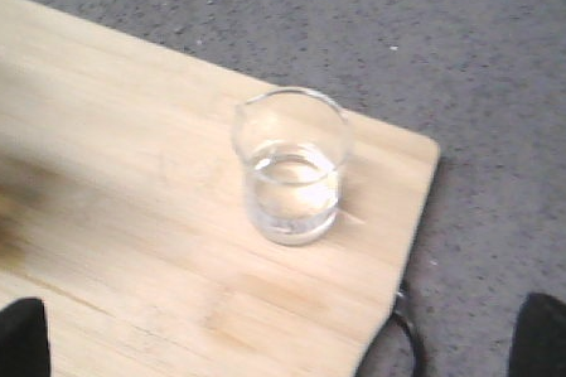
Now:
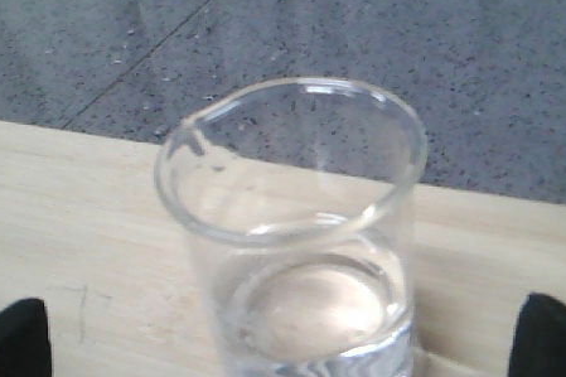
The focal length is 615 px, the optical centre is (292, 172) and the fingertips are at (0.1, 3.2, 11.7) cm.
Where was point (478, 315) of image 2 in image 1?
[368, 194]
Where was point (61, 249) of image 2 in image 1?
[138, 127]
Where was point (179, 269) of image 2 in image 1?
[213, 150]
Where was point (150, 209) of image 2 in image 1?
[189, 107]
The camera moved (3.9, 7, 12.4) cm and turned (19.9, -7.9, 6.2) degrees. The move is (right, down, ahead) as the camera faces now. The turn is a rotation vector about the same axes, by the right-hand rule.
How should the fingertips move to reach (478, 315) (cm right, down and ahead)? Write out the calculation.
Same point in image 1: (368, 194)
Lens distortion: small
With the camera's turn undone = (368, 194) rotated by (-19.9, 7.9, -6.2) degrees = (481, 409)
Disparity in y = 409 - 315 = 94 px
Pixels from centre = 409 - 172 = 237 px
Depth = (focal length × move down - pixels from centre × move ahead) / disparity = (615 × 7 - 237 × 12.4) / 94 = (4305 - 2938.8) / 94 = 1366.2 / 94 = 14.5 cm
Right of the camera = (x - centre x) × depth / focal length = (478 - 292) × 14.5 / 615 = 4.4 cm
Down from the camera = (y - centre y) × depth / focal length = (315 - 172) × 14.5 / 615 = 3.4 cm
Offset = (right, down, depth) - fingertips = (4.4, 3.4, 14.5) - (0.1, 3.2, 11.7) = (4.3, 0.2, 2.8) cm
Is that point where the fingertips would close? no
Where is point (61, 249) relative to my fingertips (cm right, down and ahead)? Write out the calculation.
Same point in image 1: (138, 127)
Lens distortion: small
With the camera's turn undone = (138, 127) rotated by (-19.9, 7.9, -6.2) degrees = (230, 356)
Disparity in x = 230 - 61 = 169 px
Pixels from centre = 230 - 292 = -62 px
Depth = (focal length × move right - pixels from centre × move ahead) / disparity = (615 × 3.9 - (-62) × 12.4) / 169 = (2398.5 - (-768.8)) / 169 = 3167.3 / 169 = 18.7 cm
Right of the camera = (x - centre x) × depth / focal length = (61 - 292) × 18.7 / 615 = -7.0 cm
Down from the camera = (y - centre y) × depth / focal length = (249 - 172) × 18.7 / 615 = 2.3 cm
Offset = (right, down, depth) - fingertips = (-7.0, 2.3, 18.7) - (0.1, 3.2, 11.7) = (-7.1, -0.9, 7.0) cm
Is that point where the fingertips would close? no
